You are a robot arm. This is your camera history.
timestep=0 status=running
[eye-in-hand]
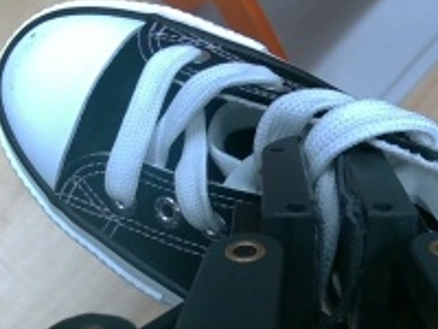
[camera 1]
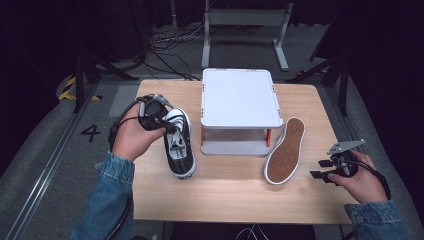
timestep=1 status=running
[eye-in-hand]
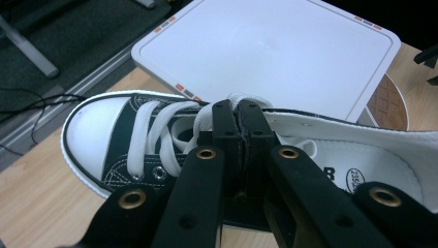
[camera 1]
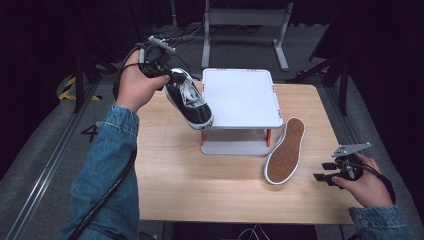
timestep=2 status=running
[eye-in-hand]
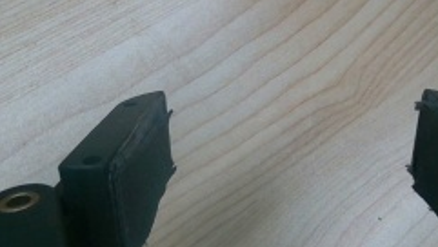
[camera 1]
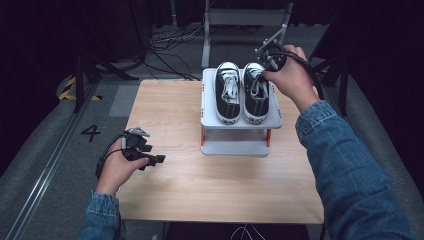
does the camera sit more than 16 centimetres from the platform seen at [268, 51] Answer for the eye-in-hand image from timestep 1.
Yes.
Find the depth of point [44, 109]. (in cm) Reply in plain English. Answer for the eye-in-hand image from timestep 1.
Point [44, 109] has a depth from the camera of 118.8 centimetres.
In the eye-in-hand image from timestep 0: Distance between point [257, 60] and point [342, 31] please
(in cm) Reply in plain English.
Taking depth into account, point [257, 60] and point [342, 31] are 17.8 centimetres apart.
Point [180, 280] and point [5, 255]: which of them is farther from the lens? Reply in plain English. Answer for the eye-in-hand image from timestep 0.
Of point [180, 280] and point [5, 255], the one farther from the camera is point [5, 255].
